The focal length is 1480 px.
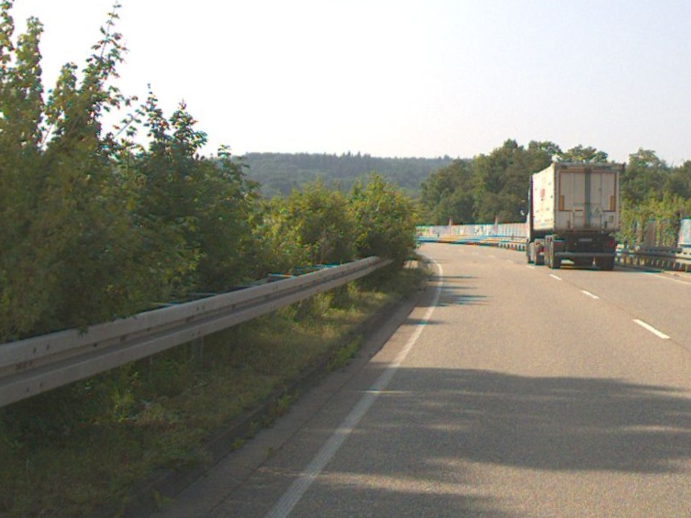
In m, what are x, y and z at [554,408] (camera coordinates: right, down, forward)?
(1.83, 1.26, 12.92)

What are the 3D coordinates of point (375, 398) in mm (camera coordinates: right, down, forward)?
(288, 1222, 13748)

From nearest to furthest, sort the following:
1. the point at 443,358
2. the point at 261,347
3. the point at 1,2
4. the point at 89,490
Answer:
the point at 1,2 < the point at 89,490 < the point at 261,347 < the point at 443,358

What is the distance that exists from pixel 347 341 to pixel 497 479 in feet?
30.0

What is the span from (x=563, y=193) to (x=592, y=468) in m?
44.6

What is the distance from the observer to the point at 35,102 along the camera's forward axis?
25.8 feet

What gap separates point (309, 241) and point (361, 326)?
14.1 ft

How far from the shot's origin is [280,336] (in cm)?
1780

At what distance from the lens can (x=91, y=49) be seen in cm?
921

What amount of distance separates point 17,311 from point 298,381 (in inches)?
247

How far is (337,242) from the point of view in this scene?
24.9 metres

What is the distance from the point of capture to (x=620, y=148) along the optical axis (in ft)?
174

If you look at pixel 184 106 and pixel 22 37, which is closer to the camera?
pixel 22 37

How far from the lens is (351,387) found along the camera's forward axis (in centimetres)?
1480

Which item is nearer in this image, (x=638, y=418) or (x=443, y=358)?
(x=638, y=418)

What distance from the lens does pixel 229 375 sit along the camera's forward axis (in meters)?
13.5

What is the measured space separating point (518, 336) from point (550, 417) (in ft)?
30.6

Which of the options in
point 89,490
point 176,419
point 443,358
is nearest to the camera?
point 89,490

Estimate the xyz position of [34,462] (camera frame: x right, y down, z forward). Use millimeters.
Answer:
(-1682, 1062, 8459)

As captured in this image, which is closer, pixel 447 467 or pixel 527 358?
pixel 447 467

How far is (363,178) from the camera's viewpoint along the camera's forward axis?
32.7m

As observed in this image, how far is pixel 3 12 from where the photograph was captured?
722 centimetres

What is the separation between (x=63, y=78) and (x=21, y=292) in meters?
1.23
